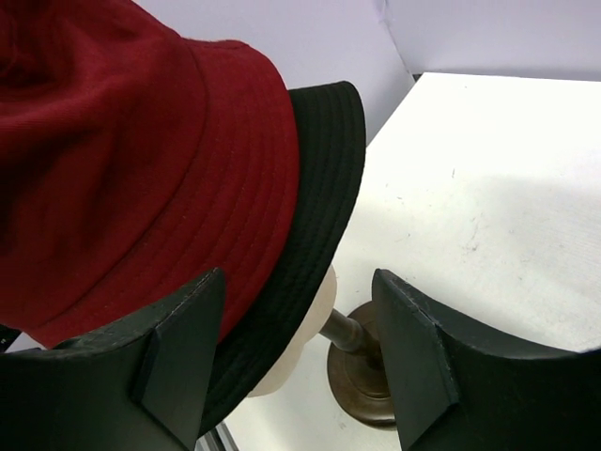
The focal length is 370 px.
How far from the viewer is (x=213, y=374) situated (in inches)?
6.55

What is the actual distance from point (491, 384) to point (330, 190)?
0.453 feet

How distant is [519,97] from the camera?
0.55 m

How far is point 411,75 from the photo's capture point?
2.460ft

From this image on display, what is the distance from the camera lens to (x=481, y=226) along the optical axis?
48.1 cm

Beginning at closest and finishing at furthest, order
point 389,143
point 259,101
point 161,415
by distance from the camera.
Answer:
point 161,415 → point 259,101 → point 389,143

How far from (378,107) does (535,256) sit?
43.2 centimetres

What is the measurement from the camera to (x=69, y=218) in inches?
5.81

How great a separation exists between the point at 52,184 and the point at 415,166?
547mm

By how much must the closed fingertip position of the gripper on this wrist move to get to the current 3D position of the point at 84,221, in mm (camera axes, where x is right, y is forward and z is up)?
(-85, 1, 20)

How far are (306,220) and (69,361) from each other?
0.13 metres

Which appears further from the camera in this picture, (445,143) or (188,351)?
(445,143)

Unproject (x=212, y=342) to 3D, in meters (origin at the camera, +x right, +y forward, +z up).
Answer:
(-0.031, 0.134, -0.043)

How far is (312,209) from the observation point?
7.17 inches

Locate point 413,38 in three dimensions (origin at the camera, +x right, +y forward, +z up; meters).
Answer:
(0.206, 0.657, 0.333)

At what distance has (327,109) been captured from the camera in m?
0.20

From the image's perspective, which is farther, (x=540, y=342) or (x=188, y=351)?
(x=540, y=342)

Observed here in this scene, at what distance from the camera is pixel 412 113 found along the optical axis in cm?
67.3

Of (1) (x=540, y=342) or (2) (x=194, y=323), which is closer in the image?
(2) (x=194, y=323)

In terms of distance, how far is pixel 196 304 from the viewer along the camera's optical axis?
0.373 ft

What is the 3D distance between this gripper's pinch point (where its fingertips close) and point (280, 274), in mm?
25

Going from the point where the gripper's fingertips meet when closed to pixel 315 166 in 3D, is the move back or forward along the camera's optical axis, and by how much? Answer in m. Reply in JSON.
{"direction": "forward", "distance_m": 0.041}

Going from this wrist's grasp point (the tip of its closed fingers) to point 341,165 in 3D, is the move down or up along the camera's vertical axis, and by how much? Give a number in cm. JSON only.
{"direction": "up", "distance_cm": 4.9}

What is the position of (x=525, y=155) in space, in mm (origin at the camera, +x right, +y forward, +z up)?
(307, 495, 93)

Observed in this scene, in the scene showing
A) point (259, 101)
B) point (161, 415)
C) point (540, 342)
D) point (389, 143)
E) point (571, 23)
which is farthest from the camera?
point (389, 143)

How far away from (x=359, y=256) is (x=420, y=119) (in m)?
0.27

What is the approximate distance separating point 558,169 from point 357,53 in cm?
38.5
